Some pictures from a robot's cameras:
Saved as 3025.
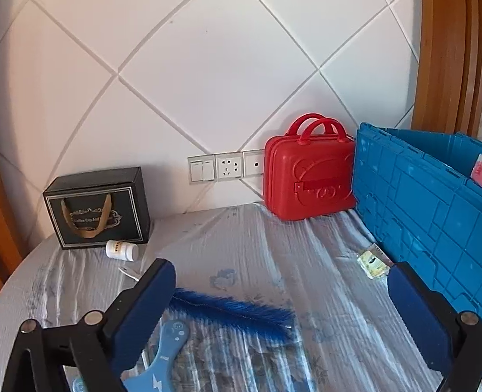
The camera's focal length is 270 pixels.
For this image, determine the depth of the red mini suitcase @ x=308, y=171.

I'd say 68.5 cm.

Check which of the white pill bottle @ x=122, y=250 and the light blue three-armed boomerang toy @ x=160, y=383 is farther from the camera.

The white pill bottle is the farther one.

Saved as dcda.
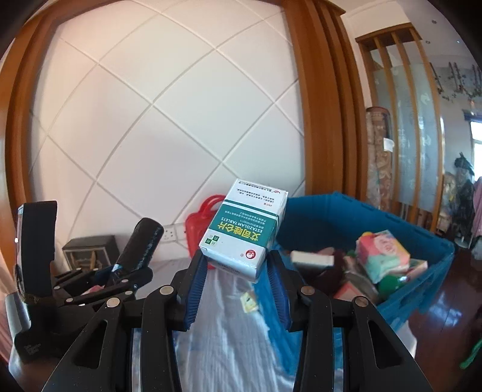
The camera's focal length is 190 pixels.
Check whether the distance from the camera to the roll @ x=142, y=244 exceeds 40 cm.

no

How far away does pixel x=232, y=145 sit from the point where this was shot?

The camera is 83.1 cm from pixel x=232, y=145.

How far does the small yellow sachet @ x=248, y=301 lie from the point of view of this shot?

Approximately 53.8 cm.

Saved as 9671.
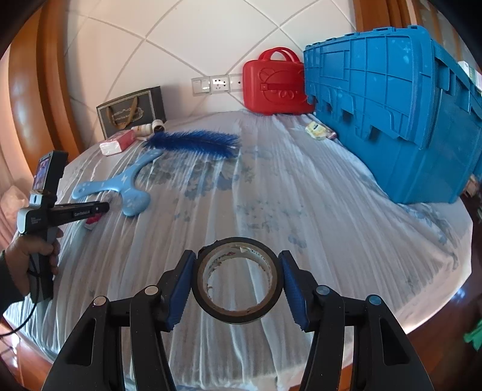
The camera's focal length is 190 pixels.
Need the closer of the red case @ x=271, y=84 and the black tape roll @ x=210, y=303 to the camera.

The black tape roll, I think.

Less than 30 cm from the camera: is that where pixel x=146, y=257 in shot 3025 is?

no

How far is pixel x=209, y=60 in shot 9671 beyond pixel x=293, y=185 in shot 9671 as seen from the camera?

My estimate is 31.2 cm.

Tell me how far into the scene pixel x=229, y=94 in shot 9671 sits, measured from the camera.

The depth is 73.2 cm.

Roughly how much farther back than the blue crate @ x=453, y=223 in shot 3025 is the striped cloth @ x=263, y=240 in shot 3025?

Around 38.4 cm deeper.

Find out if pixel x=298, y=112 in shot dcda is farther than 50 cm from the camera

yes

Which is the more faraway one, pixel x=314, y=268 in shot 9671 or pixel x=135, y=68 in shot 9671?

That would be pixel x=135, y=68 in shot 9671.

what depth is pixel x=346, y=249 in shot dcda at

Looks like 60.0 cm.

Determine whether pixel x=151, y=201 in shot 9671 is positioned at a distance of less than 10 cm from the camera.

no

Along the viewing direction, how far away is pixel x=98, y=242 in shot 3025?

The depth is 64.7 cm.

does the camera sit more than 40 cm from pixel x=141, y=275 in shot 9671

no

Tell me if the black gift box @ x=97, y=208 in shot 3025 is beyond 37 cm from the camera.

yes

